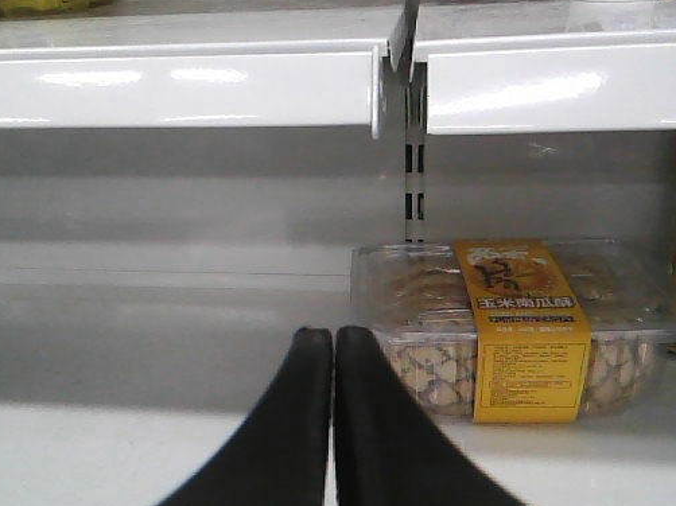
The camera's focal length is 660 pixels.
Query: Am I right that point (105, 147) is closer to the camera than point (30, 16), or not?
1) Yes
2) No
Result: 2
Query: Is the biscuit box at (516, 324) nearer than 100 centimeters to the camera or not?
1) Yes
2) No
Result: 1
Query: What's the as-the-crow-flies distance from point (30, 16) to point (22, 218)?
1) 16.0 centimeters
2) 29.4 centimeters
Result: 2
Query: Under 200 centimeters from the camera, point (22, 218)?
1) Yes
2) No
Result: 1
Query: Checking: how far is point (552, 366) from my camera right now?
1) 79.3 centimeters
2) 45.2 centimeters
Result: 2
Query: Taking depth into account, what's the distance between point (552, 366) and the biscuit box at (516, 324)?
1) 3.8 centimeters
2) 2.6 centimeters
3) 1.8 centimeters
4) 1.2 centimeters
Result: 1
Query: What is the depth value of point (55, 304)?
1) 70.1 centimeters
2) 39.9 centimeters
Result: 1
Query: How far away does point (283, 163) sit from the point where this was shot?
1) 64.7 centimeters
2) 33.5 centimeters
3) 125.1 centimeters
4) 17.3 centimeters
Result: 1
